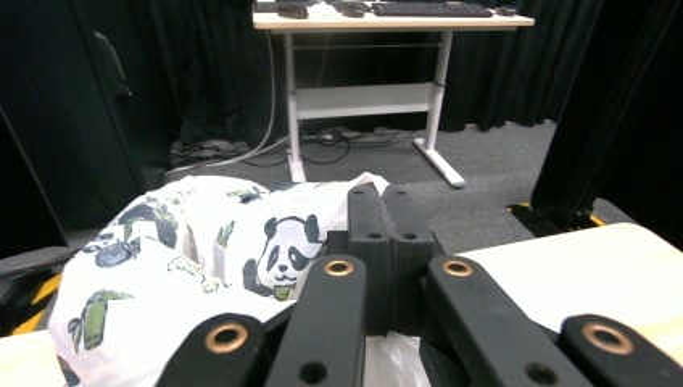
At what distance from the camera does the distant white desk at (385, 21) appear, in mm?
The camera is 1156 millimetres from the distant white desk at (385, 21).
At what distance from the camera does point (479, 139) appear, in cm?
207.7 centimetres, roughly.
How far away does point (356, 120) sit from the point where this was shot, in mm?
It's roughly 2041 millimetres from the lens.
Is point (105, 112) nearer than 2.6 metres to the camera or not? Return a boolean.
true
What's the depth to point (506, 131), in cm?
Roughly 216.7 centimetres from the viewpoint.
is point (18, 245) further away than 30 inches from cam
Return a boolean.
true
